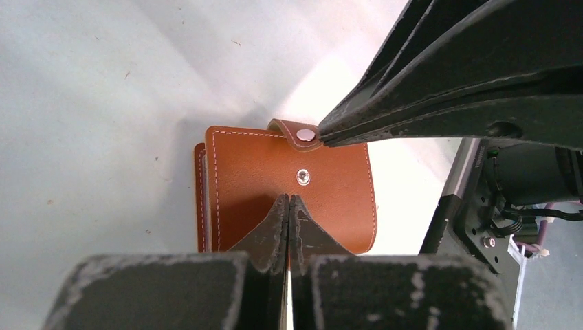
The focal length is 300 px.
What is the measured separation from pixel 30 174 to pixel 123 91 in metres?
0.054

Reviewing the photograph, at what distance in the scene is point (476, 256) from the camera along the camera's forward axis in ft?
0.899

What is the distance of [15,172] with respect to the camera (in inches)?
4.75

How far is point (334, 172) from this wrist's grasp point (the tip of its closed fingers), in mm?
36

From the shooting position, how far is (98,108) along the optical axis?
14.1 centimetres

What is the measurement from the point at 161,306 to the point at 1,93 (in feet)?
0.495

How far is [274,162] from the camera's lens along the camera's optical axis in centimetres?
15.1

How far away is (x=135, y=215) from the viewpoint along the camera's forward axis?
0.140m

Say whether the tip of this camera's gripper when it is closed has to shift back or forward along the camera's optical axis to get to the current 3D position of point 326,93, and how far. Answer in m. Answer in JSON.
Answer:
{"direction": "forward", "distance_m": 0.074}

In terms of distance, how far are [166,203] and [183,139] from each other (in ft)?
0.116

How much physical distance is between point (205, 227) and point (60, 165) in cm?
6.9

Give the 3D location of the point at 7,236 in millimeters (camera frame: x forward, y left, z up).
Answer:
(115, 112, -28)

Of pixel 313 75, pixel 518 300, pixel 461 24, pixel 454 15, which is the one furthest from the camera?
pixel 518 300

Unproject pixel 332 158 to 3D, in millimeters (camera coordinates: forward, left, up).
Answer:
(171, -23, 4)

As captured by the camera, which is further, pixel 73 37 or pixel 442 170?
pixel 442 170

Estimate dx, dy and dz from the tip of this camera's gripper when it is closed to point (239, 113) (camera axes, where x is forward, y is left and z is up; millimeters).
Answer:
(31, 31, 50)

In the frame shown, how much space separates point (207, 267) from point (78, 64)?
0.509ft

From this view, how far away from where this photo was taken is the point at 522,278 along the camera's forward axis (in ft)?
0.997

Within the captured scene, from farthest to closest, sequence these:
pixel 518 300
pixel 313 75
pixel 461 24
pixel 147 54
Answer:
pixel 518 300, pixel 313 75, pixel 147 54, pixel 461 24

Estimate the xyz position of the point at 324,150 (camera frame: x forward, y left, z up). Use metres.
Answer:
(0.169, -0.018, 0.009)

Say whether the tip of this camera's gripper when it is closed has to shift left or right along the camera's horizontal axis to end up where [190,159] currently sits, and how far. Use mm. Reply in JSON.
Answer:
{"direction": "left", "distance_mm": 54}

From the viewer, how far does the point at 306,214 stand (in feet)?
0.372

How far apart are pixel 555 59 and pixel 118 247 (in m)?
0.163

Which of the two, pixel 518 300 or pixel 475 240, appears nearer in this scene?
pixel 475 240

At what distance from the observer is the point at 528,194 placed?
279 millimetres

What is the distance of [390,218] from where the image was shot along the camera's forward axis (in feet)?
0.754

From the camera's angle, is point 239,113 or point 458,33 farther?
point 239,113
